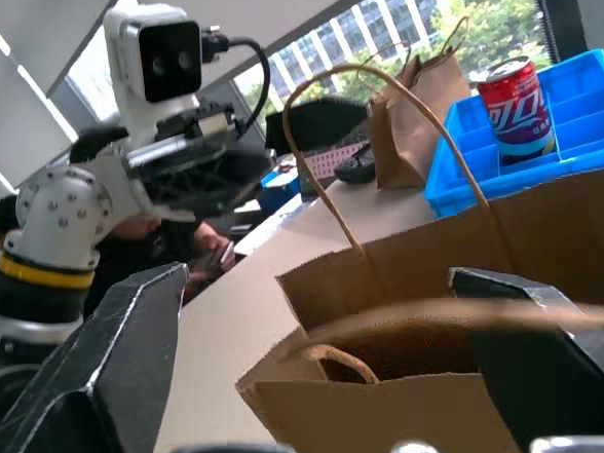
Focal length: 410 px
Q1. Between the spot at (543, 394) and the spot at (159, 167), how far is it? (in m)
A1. The vector from the spot at (159, 167) to the spot at (543, 394) has a length of 0.197 m.

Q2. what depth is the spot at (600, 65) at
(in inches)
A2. Along the camera's viewing axis, the spot at (600, 65) is 18.0 in out.

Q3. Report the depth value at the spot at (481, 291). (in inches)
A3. The depth of the spot at (481, 291) is 3.7 in.

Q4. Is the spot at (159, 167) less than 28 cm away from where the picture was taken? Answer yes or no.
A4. Yes.

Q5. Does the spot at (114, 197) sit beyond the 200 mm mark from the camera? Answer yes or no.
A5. Yes.

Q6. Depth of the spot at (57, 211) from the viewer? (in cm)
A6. In camera coordinates, the spot at (57, 211) has a depth of 25.6 cm.

